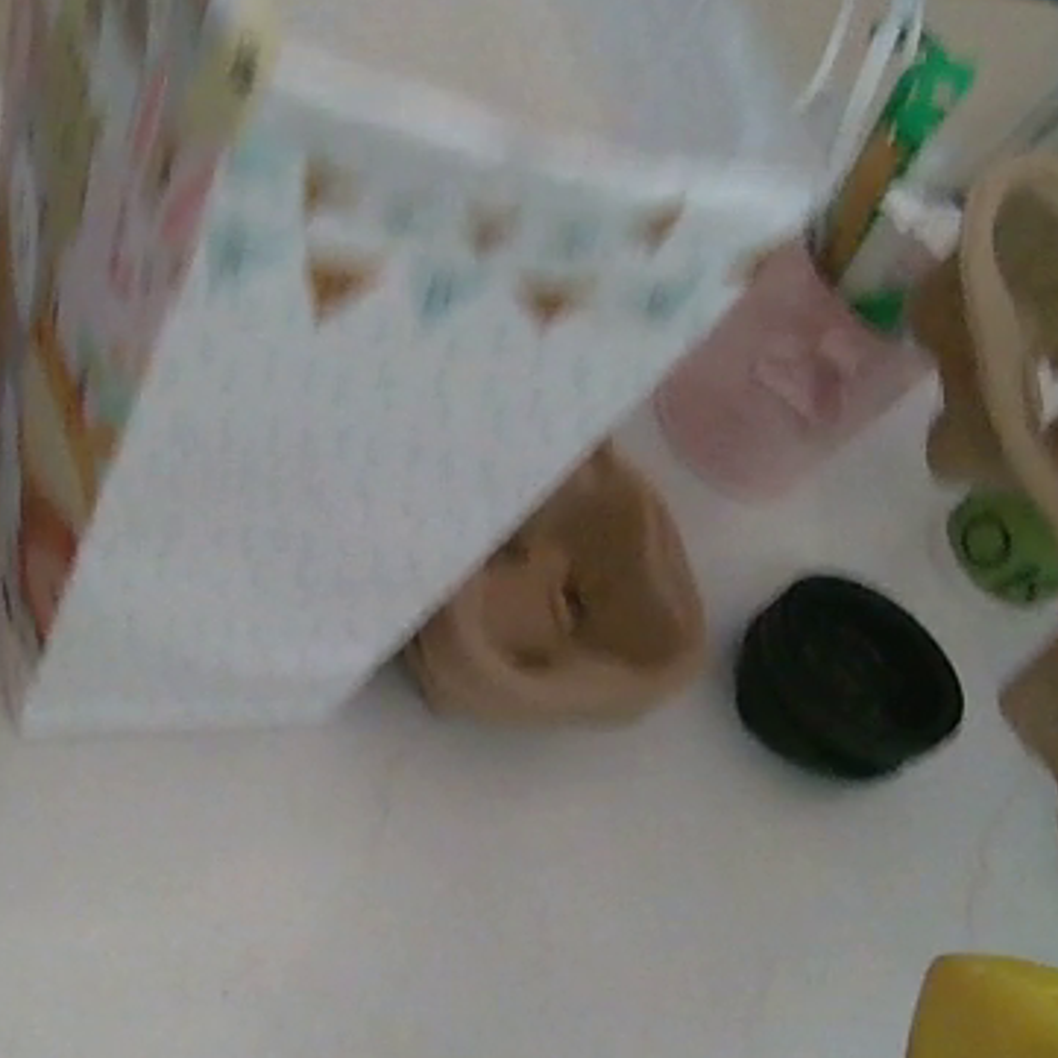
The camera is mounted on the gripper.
Of the white paper bag and the round black lid, which lies nearer to the camera? Tell me briefly.
The white paper bag, it seems.

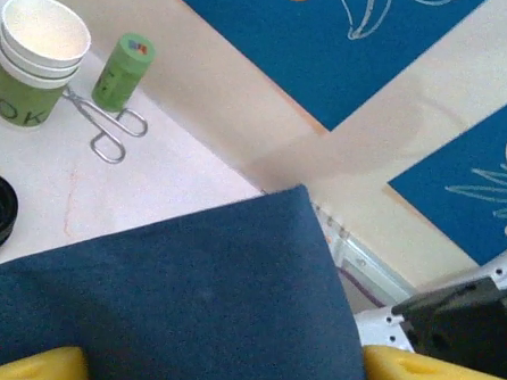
Of the slim green tube and the dark blue fabric pouch, which lies nearer to the camera? Tell me briefly.
The dark blue fabric pouch, it seems.

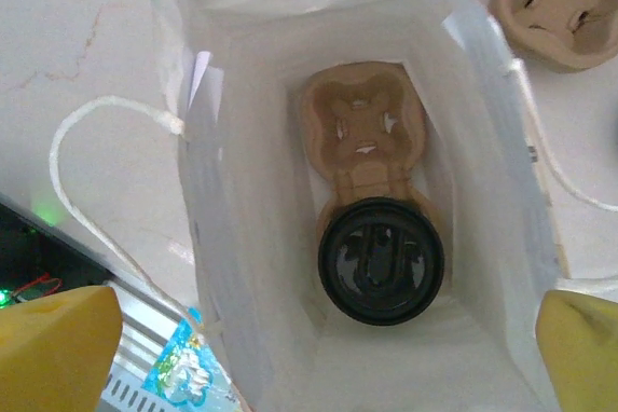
Of the brown cardboard carrier and the takeout coffee, which lies nearer to the camera? Tell me briefly.
The takeout coffee, it seems.

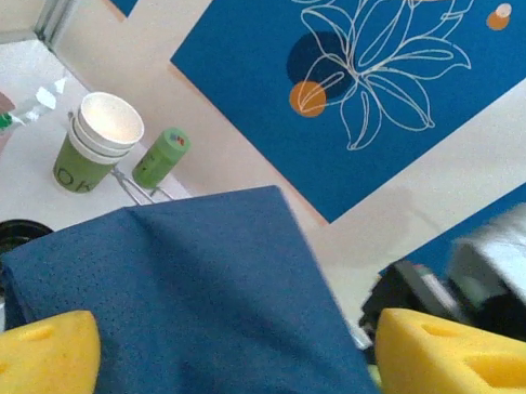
Of the takeout coffee and the green tube, which lies nearer to the camera? Tell me briefly.
The takeout coffee, it seems.

